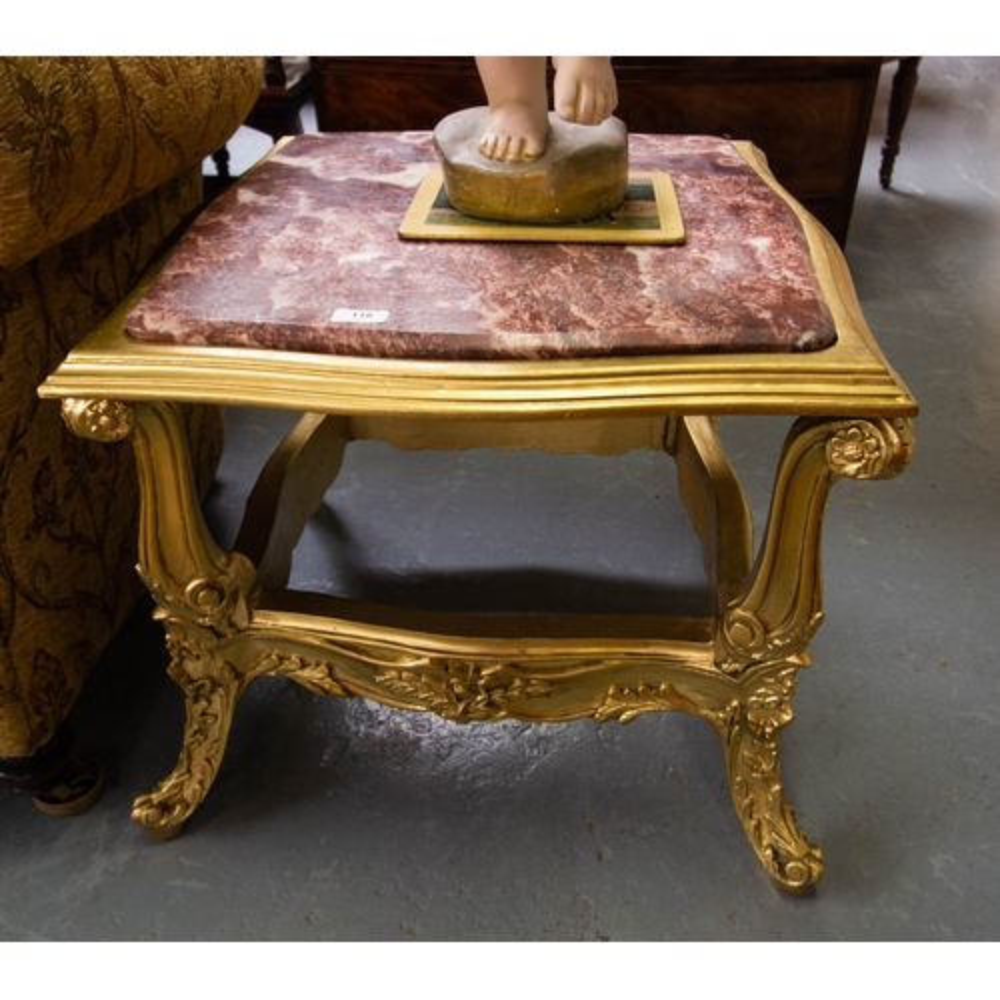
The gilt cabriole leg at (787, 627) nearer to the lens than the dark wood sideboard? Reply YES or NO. YES
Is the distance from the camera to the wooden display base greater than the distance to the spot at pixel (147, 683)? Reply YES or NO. NO
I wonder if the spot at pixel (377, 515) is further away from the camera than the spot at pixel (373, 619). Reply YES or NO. YES
